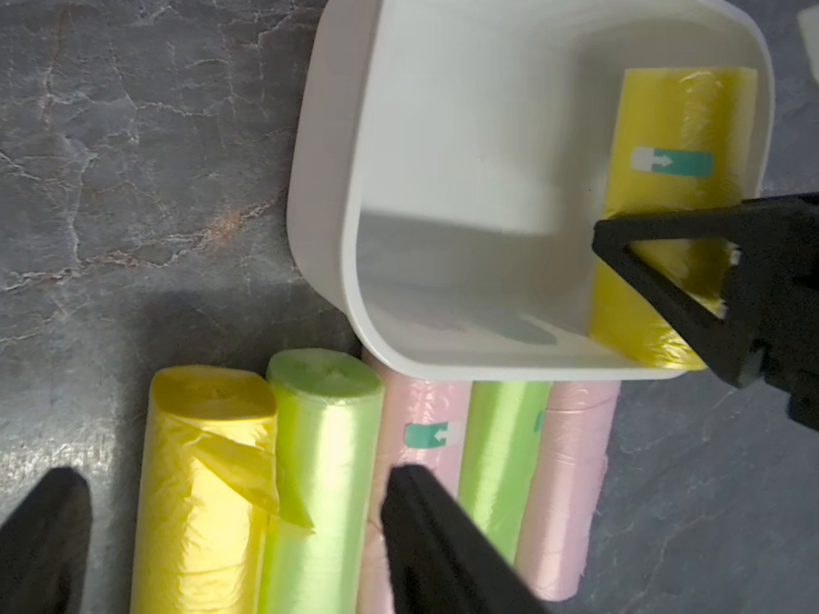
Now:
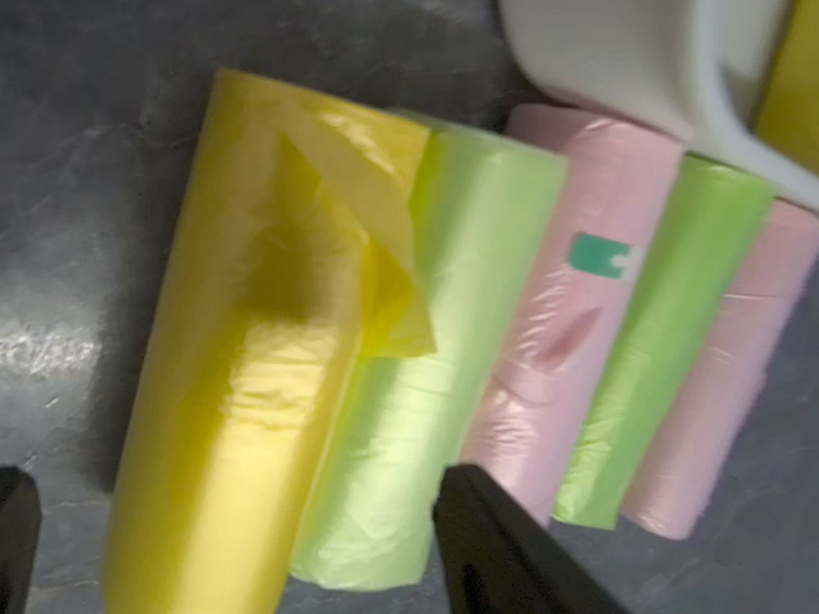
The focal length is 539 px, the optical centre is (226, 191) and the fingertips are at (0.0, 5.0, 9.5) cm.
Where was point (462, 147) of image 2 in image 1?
[307, 406]
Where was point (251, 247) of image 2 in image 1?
[181, 512]
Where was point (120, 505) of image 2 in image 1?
out of view
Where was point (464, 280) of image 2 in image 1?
[326, 483]
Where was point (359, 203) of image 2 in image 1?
[241, 474]
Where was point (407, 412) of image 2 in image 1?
[310, 574]
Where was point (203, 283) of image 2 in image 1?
[156, 533]
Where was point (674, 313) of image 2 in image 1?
[505, 448]
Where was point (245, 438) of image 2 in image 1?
out of view
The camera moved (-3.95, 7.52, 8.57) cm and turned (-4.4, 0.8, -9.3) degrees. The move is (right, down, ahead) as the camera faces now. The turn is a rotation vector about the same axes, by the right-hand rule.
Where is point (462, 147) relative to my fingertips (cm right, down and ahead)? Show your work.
Same point in image 1: (307, 406)
Lens distortion: small, but non-square pixels can throw off triangulation
Depth ≈ 12.9 cm
Right of the camera = (x − centre x) × depth / focal length = (462 − 226) × 12.9 / 539 = 5.6 cm
Down from the camera = (y − centre y) × depth / focal length = (147 − 191) × 12.9 / 539 = -1.1 cm
Offset = (right, down, depth) − fingertips = (5.6, -1.1, 12.9) − (0.0, 5.0, 9.5) = (5.6, -6.1, 3.4) cm
Between the fingers? no
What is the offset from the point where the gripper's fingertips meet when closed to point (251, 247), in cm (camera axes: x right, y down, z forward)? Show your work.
Same point in image 1: (181, 512)
Lens distortion: small, but non-square pixels can throw off triangulation
Depth ≈ 11.2 cm
Right of the camera = (x − centre x) × depth / focal length = (251 − 226) × 11.2 / 539 = 0.5 cm
Down from the camera = (y − centre y) × depth / focal length = (247 − 191) × 11.2 / 539 = 1.2 cm
Offset = (right, down, depth) − fingertips = (0.5, 1.2, 11.2) − (0.0, 5.0, 9.5) = (0.5, -3.8, 1.7) cm
Between the fingers? no
